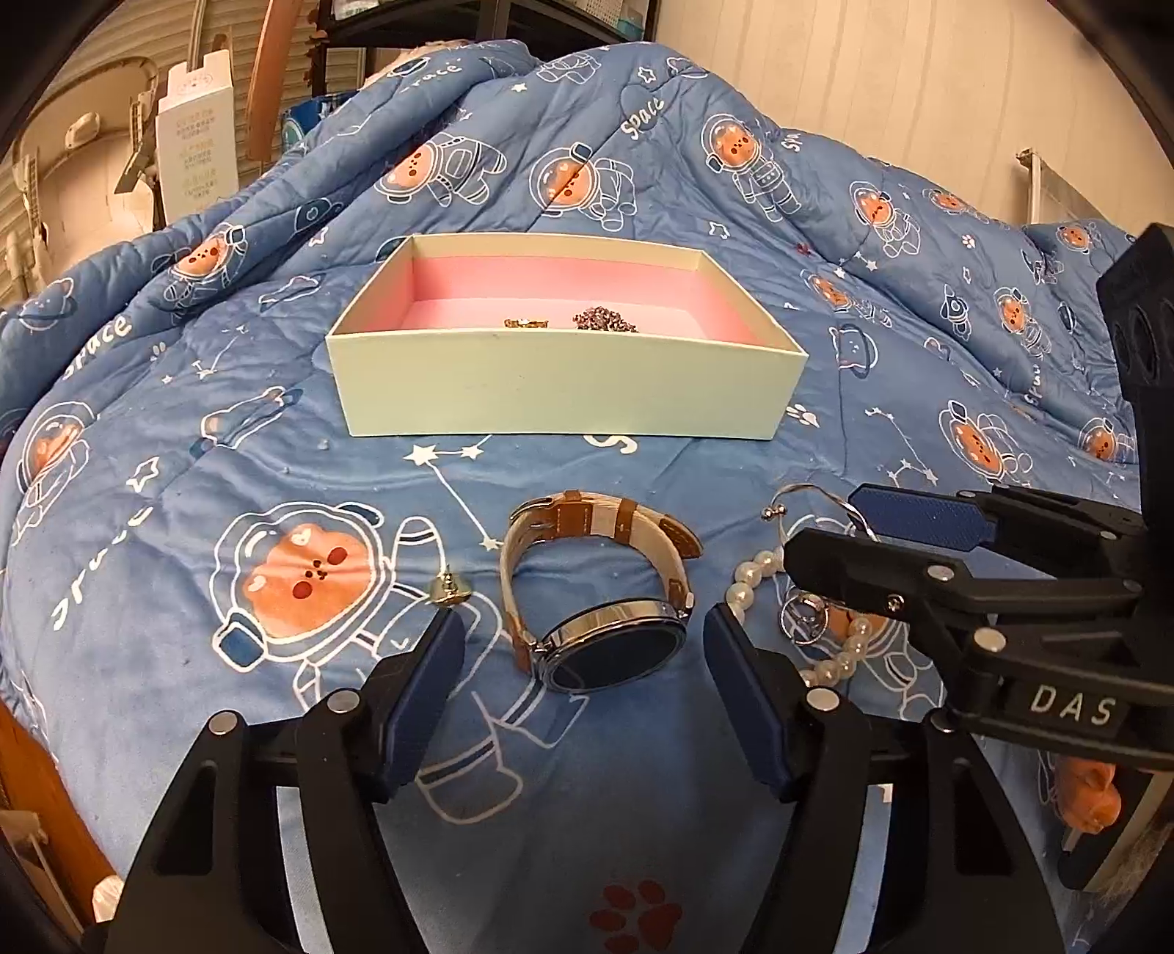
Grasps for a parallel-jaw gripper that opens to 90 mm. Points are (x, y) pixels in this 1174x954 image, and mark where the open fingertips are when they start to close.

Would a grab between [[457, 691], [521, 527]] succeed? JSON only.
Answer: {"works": false, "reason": "slips"}

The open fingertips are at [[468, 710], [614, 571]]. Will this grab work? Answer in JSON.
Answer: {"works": true}

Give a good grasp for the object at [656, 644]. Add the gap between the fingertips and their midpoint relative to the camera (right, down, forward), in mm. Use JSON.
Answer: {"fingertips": [[555, 723], [589, 594]], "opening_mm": 41, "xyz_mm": [-3, 43, 116]}

